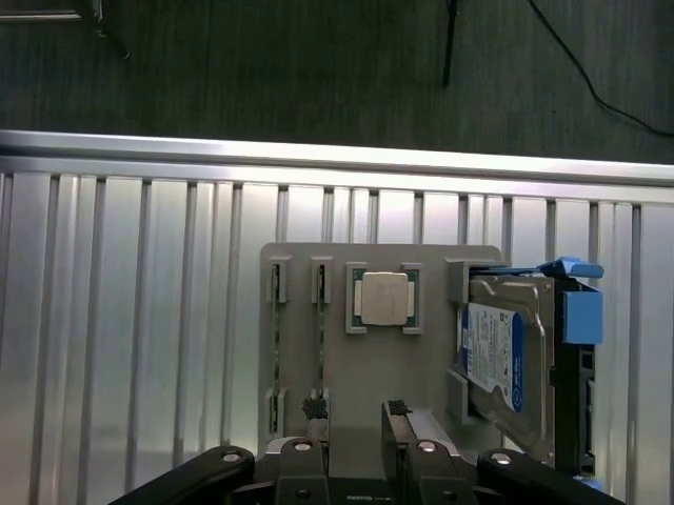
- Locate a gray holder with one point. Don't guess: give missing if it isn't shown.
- (x=337, y=368)
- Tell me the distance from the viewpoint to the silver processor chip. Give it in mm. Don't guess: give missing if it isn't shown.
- 342mm
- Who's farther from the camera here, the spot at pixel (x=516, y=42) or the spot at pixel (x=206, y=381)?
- the spot at pixel (x=516, y=42)
